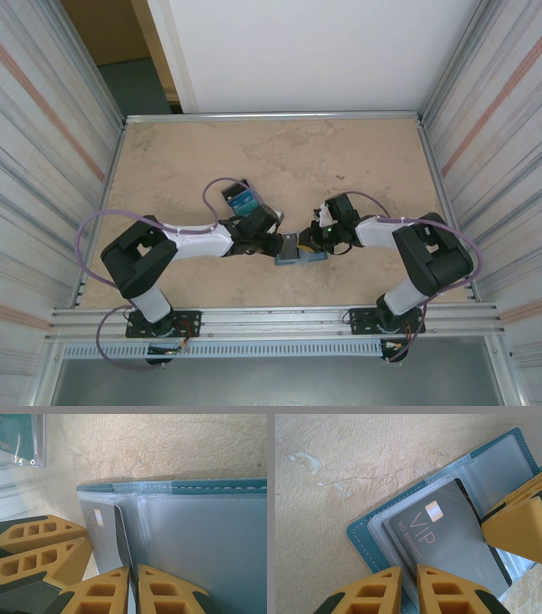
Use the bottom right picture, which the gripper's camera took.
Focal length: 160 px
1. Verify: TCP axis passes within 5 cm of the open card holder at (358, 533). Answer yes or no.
Yes
